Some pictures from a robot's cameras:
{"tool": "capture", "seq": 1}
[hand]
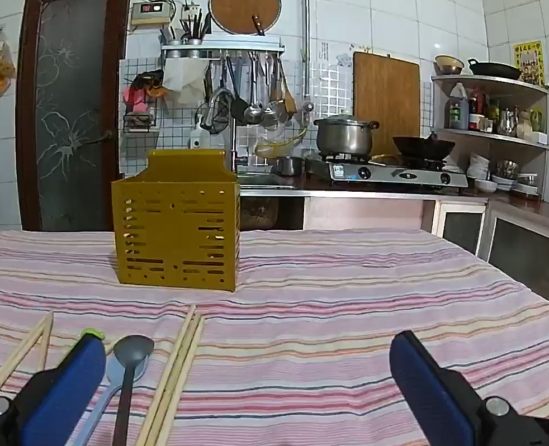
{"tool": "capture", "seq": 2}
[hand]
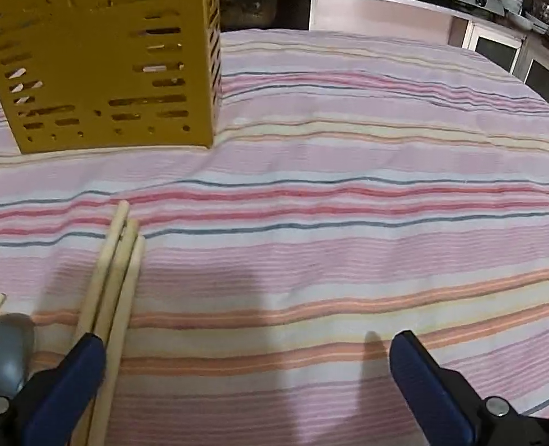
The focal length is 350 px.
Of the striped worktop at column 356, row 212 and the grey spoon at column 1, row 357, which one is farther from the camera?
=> striped worktop
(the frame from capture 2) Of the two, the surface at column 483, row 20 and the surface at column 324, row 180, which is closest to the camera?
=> surface at column 324, row 180
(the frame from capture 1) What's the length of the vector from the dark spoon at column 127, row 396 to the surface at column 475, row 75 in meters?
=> 2.144
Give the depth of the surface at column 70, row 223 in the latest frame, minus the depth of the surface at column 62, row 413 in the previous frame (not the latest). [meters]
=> 0.085
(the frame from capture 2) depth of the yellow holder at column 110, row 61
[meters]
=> 0.163
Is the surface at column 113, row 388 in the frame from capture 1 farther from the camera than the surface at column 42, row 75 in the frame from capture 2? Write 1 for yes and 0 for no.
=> 1
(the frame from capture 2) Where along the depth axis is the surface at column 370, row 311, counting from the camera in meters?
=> 0.132
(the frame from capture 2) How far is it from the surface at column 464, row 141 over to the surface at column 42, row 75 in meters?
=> 0.293
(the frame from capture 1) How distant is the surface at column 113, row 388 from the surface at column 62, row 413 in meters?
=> 0.173
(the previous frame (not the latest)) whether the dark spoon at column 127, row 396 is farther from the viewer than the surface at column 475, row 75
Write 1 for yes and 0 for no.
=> 0
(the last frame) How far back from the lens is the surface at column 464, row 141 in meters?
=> 0.227
